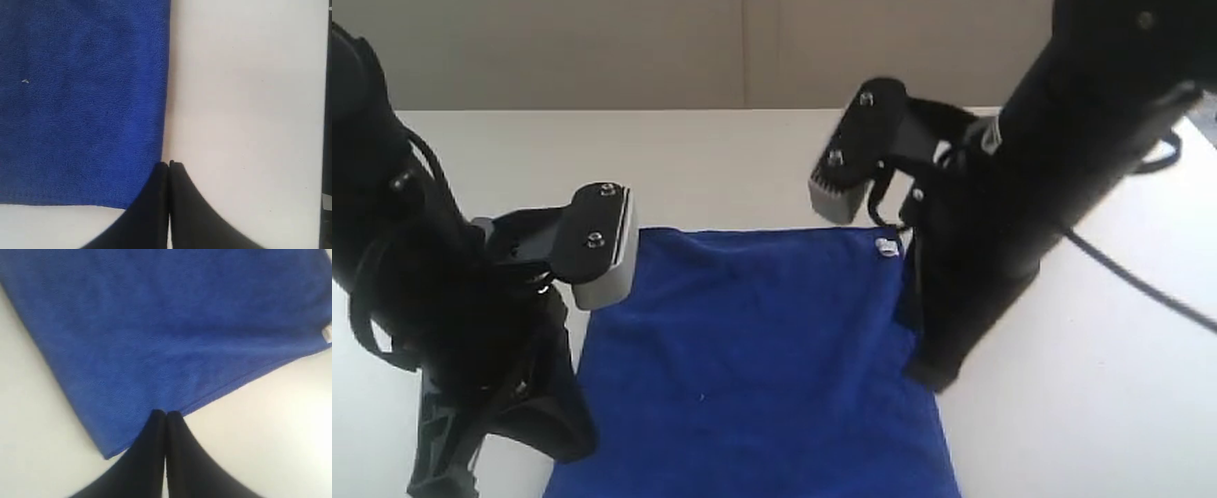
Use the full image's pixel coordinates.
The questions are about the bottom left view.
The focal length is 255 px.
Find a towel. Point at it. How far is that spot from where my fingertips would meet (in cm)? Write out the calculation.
Where the fingertips would meet: pixel (164, 430), depth ≈ 12.0 cm
Towel: pixel (171, 327), depth ≈ 25.5 cm
Ahead = object depth − fingertip depth = 25.5 − 12.0 = 13.5 cm
Right of the fingertips ≈ 0.7 cm
Down from the fingertips ≈ -6.8 cm
Total distance = √(ahead² + right² + down²) = √(13.5² + 0.7² + (-6.8)²) = 15.1 cm
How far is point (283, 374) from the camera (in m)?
0.287
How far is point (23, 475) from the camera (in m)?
0.257
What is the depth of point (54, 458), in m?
0.259
